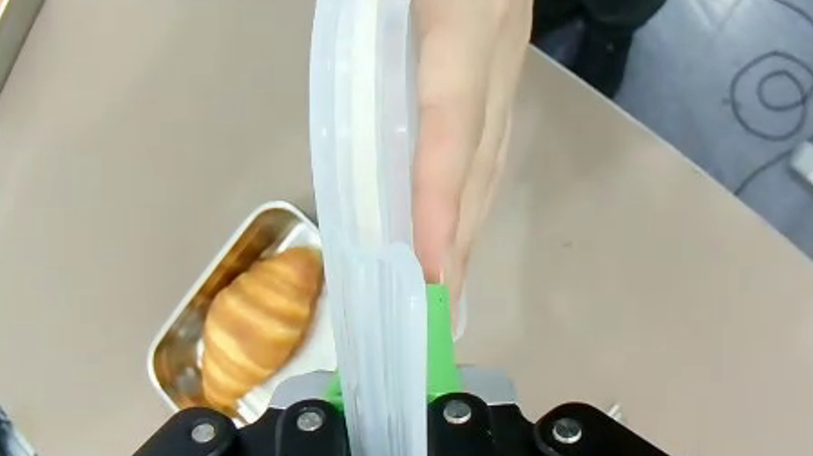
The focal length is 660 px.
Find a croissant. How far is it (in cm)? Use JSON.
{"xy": [258, 324], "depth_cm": 45.5}
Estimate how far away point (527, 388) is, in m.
0.448
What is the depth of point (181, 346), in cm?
50.2
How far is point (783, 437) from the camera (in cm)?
39.8
